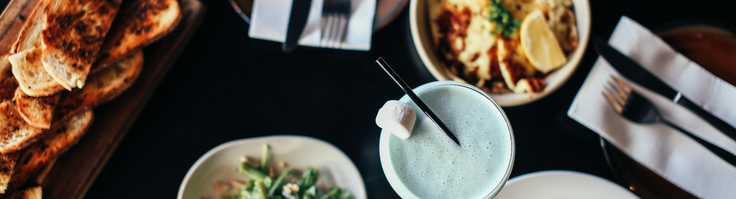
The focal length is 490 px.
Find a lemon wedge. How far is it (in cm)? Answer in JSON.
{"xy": [540, 43], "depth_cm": 44.2}
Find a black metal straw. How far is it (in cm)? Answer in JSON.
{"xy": [416, 99], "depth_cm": 33.3}
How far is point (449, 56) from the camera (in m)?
0.468
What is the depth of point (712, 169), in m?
0.463
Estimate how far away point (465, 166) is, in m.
0.354
